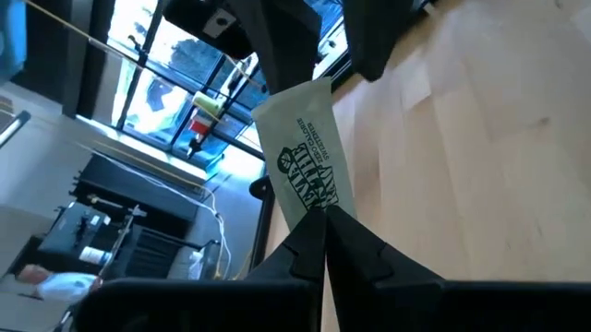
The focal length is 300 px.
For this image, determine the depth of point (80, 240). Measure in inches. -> ~116.1 in
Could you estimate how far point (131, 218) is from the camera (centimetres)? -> ~333.0 cm
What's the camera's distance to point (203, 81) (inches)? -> ~147.1 in
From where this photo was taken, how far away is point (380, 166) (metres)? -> ~0.418 m
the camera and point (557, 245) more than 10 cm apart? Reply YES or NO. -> YES
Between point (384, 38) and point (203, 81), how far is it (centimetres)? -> ~398.1 cm
